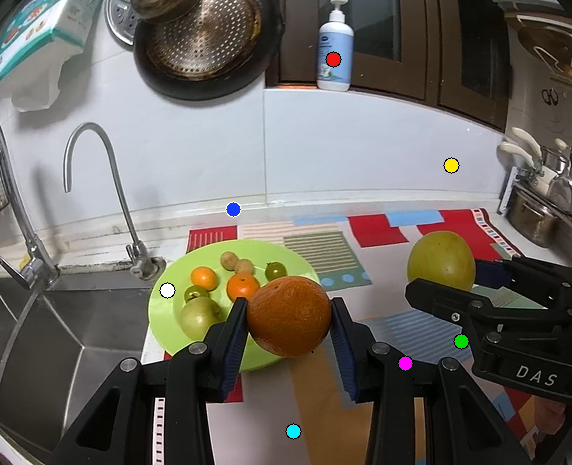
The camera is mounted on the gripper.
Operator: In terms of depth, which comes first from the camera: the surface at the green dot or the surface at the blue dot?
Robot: the surface at the green dot
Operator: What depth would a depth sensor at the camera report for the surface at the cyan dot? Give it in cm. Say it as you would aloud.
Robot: sixteen centimetres
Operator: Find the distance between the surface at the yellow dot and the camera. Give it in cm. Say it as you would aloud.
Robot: forty-five centimetres
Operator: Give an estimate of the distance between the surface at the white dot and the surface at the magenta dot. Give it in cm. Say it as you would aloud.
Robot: twenty-nine centimetres
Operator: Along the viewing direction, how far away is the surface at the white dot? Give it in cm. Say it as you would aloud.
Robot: twenty-eight centimetres
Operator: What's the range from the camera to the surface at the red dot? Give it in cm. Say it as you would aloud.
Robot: thirty-two centimetres
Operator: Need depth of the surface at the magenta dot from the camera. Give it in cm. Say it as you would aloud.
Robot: six centimetres
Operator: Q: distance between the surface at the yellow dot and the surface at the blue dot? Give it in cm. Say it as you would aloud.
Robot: forty-nine centimetres
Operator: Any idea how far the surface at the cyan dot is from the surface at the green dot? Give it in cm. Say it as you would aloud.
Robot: twenty-three centimetres
